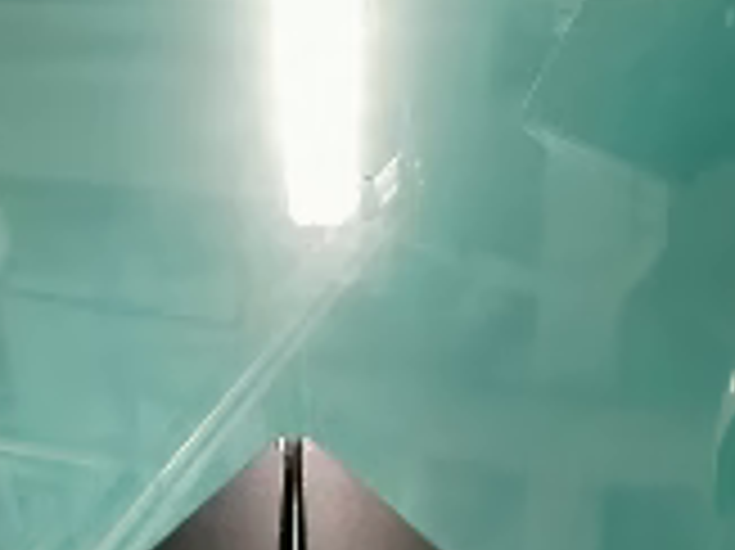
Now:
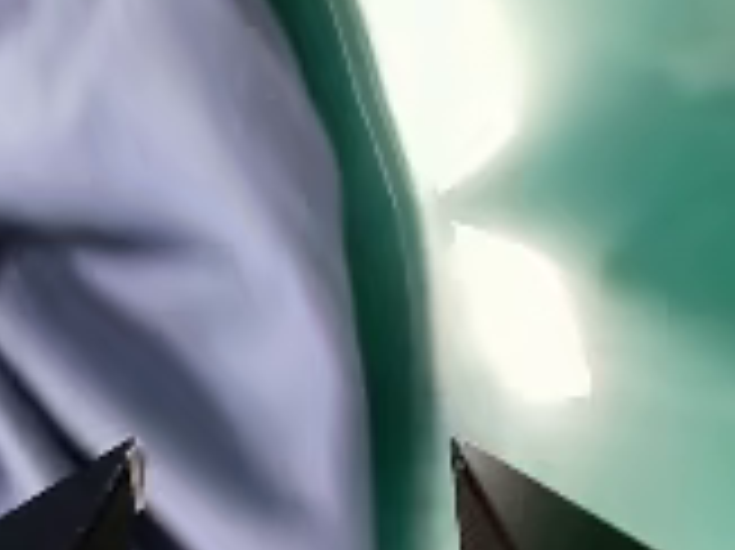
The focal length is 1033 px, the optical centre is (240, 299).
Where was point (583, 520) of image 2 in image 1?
on the gripper
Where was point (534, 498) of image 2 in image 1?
on the gripper
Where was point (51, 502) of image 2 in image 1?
on the gripper
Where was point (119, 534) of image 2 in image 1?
on the gripper
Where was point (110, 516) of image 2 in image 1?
on the gripper
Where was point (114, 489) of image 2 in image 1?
on the gripper
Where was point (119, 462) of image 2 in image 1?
on the gripper
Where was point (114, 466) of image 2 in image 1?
on the gripper
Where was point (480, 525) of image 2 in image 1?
on the gripper
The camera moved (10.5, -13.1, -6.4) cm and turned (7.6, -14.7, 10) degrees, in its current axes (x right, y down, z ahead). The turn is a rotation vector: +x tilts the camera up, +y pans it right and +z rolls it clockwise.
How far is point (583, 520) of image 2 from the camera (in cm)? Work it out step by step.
In image 1: it moves with the camera, so can't triangulate
Depth: about 15.5 cm
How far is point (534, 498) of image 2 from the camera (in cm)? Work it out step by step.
In image 1: it moves with the camera, so can't triangulate
Depth: about 16.5 cm
